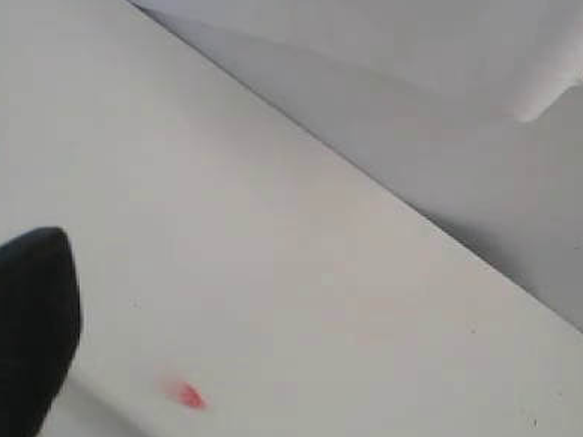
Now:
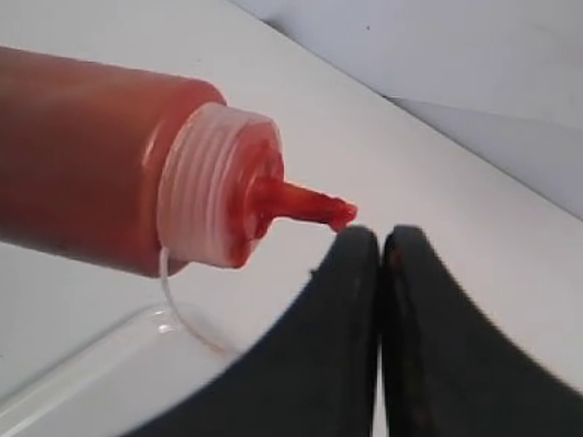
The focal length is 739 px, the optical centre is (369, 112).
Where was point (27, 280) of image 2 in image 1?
out of view
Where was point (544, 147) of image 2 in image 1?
[302, 75]
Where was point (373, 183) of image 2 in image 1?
[114, 100]
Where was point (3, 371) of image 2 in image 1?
out of view
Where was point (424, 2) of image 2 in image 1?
out of view
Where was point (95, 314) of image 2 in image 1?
out of view
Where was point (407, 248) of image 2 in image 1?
on the gripper
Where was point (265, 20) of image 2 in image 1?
out of view
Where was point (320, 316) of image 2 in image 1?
on the gripper
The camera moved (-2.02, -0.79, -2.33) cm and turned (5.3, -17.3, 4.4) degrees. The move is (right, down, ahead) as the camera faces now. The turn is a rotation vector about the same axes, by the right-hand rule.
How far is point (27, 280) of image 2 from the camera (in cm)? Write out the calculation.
In image 1: out of view, so can't triangulate
Estimated depth ≈ 48.8 cm
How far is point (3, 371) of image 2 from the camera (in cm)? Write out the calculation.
In image 1: out of view, so can't triangulate
Estimated depth ≈ 43.1 cm
